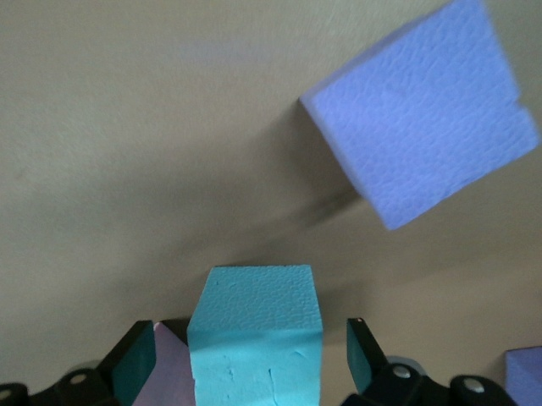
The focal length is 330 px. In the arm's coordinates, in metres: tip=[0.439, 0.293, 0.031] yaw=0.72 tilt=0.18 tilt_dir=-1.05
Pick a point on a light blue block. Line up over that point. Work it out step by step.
Light blue block: at (255, 329)
Spot straight below the gripper: (251, 323)
Offset right in the image ≈ 0.004 m
Offset up in the image ≈ 0.015 m
Image right, in the arm's axes = (cos(yaw), sin(yaw)) = (cos(0.72), sin(0.72)) = (0.752, 0.659)
Image up, in the arm's axes = (-sin(yaw), cos(yaw)) = (-0.659, 0.752)
Move = offset right × image right + offset up × image up = 0.004 × (0.752, 0.659) + 0.015 × (-0.659, 0.752) = (-0.007, 0.014) m
Target = tip + move = (0.439, 0.293) + (-0.007, 0.014) = (0.432, 0.307) m
Length of the move = √((-0.007)² + 0.014²) = 0.016 m
Lined up to begin with (within 0.02 m)? 0.016 < 0.02, so yes
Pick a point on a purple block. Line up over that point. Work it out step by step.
Purple block: at (168, 386)
Spot straight below the gripper: (251, 323)
Offset right in the image ≈ -0.047 m
Offset up in the image ≈ -0.043 m
Image right, in the arm's axes = (cos(yaw), sin(yaw)) = (cos(0.72), sin(0.72)) = (0.752, 0.659)
Image up, in the arm's axes = (-sin(yaw), cos(yaw)) = (-0.659, 0.752)
Move = offset right × image right + offset up × image up = -0.047 × (0.752, 0.659) + (-0.043) × (-0.659, 0.752) = (-0.007, -0.063) m
Target = tip + move = (0.439, 0.293) + (-0.007, -0.063) = (0.432, 0.230) m
Length of the move = √((-0.007)² + (-0.063)²) = 0.063 m
Lined up to begin with (within 0.02 m)? 0.063 ≥ 0.02, so no
